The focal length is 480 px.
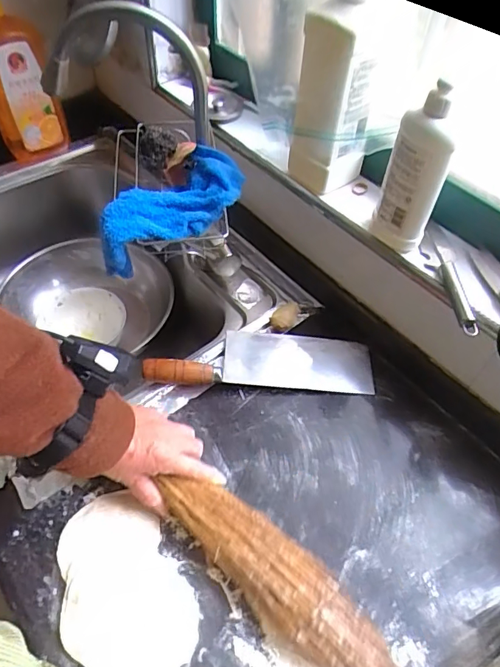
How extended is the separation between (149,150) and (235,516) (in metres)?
0.525

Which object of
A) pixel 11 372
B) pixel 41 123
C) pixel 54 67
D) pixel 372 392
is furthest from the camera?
pixel 41 123

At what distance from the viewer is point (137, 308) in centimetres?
95.6

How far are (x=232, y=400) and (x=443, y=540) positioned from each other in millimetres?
295

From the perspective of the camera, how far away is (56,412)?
40.9cm

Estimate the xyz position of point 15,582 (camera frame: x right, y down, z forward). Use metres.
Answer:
(-0.242, 0.256, 0.490)

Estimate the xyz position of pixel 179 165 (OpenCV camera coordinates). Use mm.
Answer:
(-99, -235, 665)

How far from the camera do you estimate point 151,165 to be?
0.698m

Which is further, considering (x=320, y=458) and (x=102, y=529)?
(x=320, y=458)

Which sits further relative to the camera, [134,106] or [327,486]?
[134,106]

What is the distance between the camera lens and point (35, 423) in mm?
398

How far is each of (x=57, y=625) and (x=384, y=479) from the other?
381 millimetres

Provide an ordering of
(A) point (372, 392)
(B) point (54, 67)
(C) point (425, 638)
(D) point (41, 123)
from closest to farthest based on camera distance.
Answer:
(C) point (425, 638)
(B) point (54, 67)
(A) point (372, 392)
(D) point (41, 123)

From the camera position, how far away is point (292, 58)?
607mm

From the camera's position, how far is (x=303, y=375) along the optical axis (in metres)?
0.645

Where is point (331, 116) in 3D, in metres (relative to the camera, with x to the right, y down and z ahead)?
(0.100, -0.265, 0.582)

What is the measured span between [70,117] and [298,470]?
86.9cm

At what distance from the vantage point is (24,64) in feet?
2.663

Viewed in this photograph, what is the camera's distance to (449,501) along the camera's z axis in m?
0.555

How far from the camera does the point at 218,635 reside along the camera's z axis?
18.45 inches

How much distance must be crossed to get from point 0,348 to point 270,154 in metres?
0.502

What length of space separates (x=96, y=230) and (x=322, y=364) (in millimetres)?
567

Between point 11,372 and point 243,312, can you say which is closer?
point 11,372
